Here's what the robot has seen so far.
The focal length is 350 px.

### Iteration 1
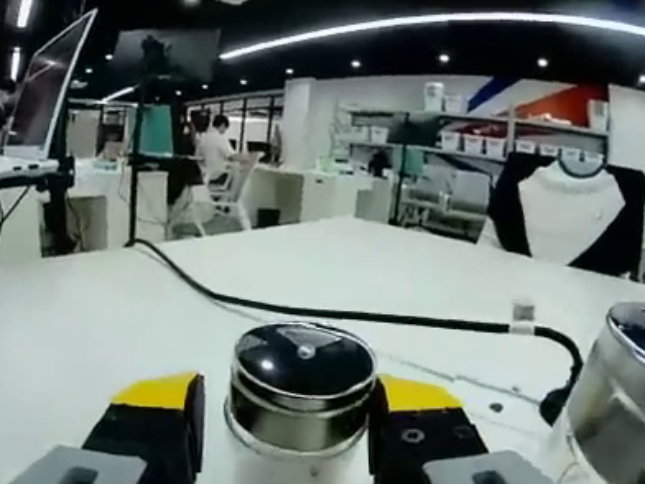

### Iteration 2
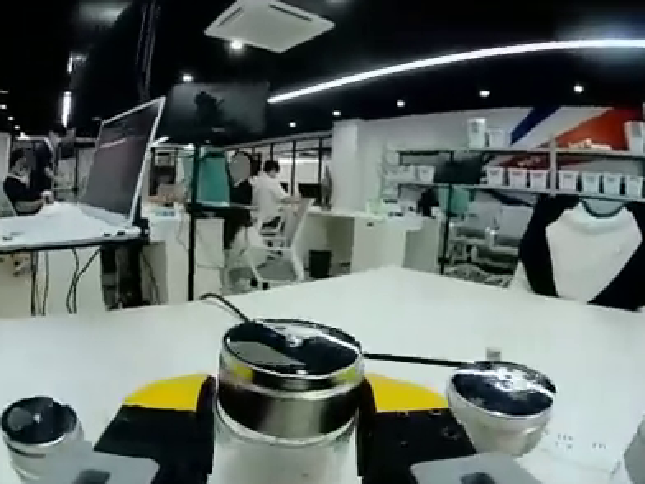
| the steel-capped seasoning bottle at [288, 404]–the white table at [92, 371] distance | 0.321 meters |
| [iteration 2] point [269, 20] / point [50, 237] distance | 2.898 meters |
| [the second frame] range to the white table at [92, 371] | 0.292 meters |
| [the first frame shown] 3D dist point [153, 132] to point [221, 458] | 1.670 meters |
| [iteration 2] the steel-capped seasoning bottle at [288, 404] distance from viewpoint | 0.089 meters |
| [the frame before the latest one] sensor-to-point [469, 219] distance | 3.615 meters |
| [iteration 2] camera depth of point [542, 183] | 3.884 meters |
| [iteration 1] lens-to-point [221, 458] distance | 0.145 meters |
